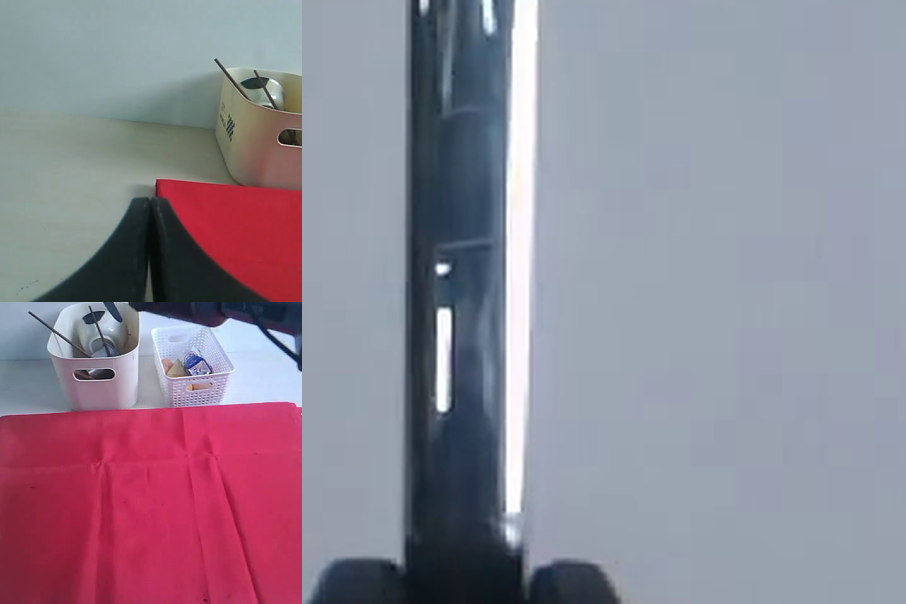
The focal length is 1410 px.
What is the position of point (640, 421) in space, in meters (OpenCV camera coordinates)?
(0.007, 0.024, 0.287)

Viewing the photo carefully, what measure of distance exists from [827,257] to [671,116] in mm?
39

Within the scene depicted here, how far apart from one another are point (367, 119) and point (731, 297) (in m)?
0.087

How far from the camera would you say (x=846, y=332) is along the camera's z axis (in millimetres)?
265

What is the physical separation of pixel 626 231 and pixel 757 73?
40 millimetres

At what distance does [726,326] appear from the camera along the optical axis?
274 mm

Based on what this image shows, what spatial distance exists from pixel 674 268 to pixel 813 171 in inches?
1.31

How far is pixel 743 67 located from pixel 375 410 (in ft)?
0.376

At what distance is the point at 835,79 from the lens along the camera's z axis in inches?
10.03

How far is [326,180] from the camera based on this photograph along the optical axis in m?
0.304

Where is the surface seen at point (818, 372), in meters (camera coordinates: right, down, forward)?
(0.039, 0.013, 0.269)

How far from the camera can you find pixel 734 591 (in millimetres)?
288

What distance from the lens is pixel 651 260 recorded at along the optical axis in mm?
277

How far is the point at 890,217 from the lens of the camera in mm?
257

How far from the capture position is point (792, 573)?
282 millimetres

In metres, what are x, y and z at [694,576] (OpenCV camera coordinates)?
(0.018, 0.055, 0.291)

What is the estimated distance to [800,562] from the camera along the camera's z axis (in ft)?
0.920

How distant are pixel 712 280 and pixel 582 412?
1.63 inches
